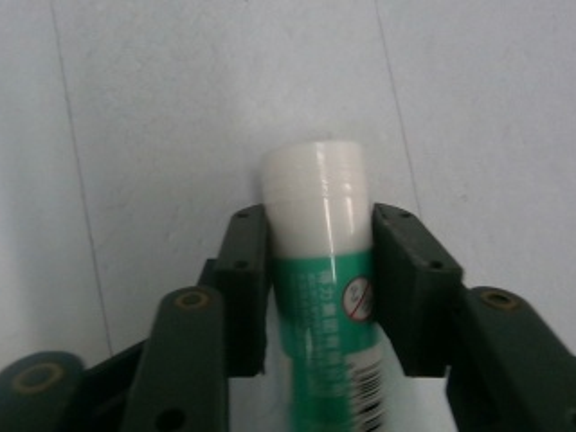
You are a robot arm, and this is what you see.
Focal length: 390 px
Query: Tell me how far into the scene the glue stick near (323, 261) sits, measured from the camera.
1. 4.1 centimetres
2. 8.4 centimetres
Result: 2
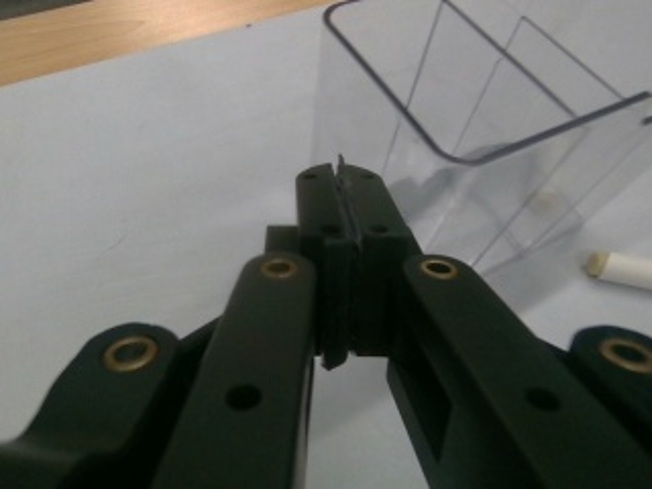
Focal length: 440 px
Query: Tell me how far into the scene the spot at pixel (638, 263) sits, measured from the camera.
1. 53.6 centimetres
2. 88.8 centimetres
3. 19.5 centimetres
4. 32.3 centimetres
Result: 3
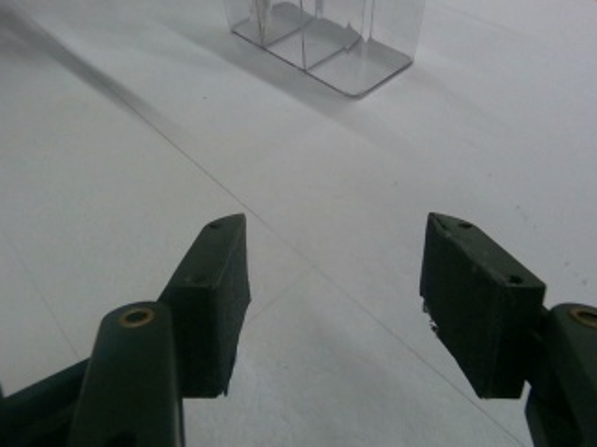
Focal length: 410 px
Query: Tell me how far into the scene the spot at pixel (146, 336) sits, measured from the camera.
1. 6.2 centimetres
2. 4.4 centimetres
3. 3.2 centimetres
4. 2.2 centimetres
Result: 1
